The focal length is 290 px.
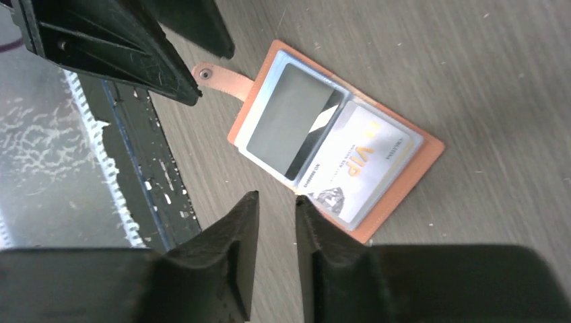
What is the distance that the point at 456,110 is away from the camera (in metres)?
0.202

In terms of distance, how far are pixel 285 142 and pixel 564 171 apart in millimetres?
191

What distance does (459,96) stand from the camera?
20.0cm

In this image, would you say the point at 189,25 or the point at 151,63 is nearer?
the point at 151,63

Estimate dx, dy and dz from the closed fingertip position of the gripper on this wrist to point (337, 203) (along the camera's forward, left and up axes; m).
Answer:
(0.090, -0.049, -0.013)

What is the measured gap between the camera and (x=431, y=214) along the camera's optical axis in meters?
0.221

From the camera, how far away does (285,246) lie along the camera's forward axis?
0.284 m

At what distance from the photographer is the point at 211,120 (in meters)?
0.297

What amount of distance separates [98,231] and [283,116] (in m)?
0.337

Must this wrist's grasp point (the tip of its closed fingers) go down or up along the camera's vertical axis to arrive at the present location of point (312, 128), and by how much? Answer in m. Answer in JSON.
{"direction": "up", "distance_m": 0.048}

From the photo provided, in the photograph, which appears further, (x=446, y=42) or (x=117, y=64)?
(x=446, y=42)

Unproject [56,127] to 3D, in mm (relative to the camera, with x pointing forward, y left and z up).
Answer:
(411, 322, 54)

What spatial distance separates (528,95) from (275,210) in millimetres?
211

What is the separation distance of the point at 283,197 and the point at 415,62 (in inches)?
6.12

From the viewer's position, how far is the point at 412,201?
22.5 centimetres

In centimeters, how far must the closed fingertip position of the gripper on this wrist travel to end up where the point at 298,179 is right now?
10.5

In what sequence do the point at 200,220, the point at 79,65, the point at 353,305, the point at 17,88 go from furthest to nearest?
1. the point at 17,88
2. the point at 200,220
3. the point at 79,65
4. the point at 353,305

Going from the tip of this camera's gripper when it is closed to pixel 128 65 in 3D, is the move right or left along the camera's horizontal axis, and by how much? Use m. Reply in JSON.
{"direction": "left", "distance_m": 0.083}

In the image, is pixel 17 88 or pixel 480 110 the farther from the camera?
pixel 17 88

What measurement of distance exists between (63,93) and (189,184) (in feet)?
0.776

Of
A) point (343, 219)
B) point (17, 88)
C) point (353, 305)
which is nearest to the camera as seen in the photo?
point (353, 305)

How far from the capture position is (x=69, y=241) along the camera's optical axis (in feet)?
1.481

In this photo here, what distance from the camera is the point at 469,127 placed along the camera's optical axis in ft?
0.657

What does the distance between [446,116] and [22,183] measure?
0.622 meters

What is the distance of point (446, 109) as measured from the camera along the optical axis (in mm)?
204

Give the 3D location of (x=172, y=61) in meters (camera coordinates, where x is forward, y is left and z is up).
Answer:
(0.154, 0.058, 0.055)

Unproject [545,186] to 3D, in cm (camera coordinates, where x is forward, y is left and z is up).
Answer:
(18.7, -17.1, -1.4)
